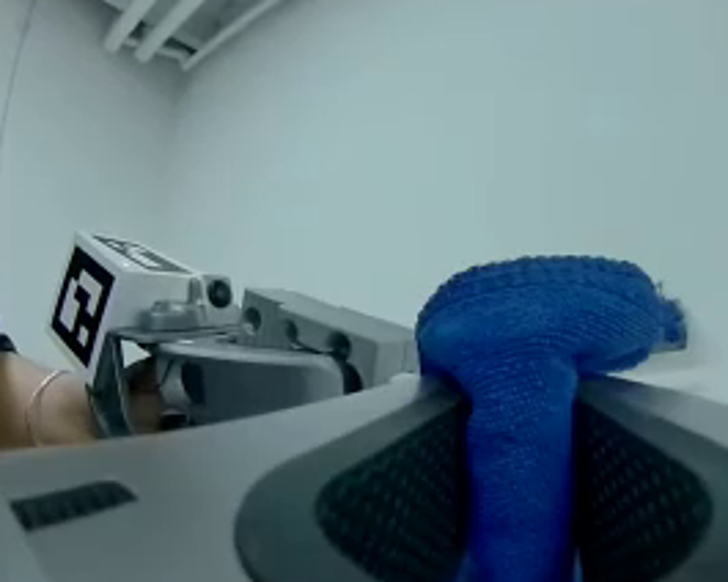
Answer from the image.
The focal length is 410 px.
How far away from the viewer does the spot at [267, 50] sit?
About 68.7 inches
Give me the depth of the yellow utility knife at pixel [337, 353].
I can't answer that: there isn't a yellow utility knife in the photo.
Find the cloth and give the pixel.
[531, 317]
